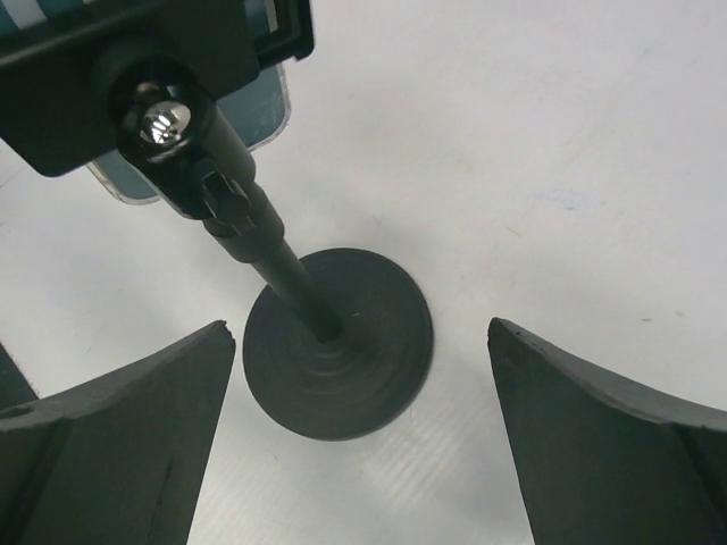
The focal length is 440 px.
Camera-to-spot at (577,466) range? Reply in plain English. It's roughly 8.8 cm from the lens.
In three-dimensional space, how far apart are the spot at (249,442) and the spot at (500,428)? Reply in plain English. Looks like 13.7 cm.
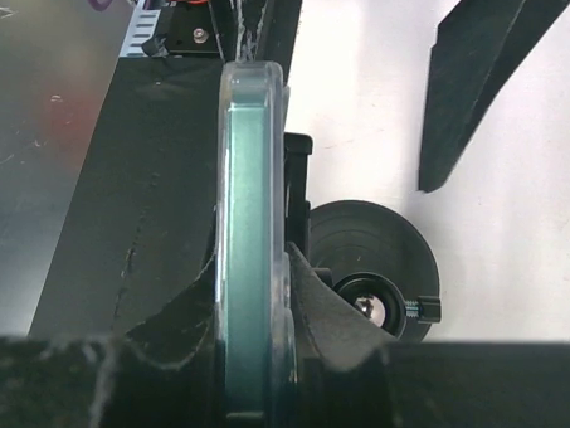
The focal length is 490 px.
Camera-to-spot at (398,30) range? Reply in plain English. It's roughly 41.8 cm from the lens.
In three-dimensional space, how far apart are the spot at (515,11) and the spot at (398,30)? Reply in plain English. Looks like 28.0 cm.
